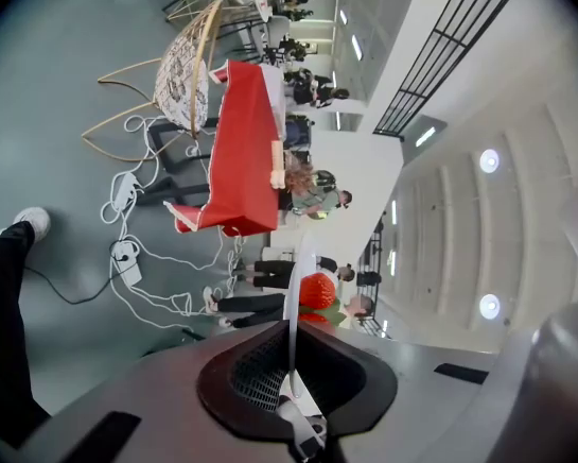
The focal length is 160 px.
<question>What's the camera's distance to the strawberries located at 317,290? Answer in cm. Roughly is fine.</question>
<answer>12 centimeters.</answer>
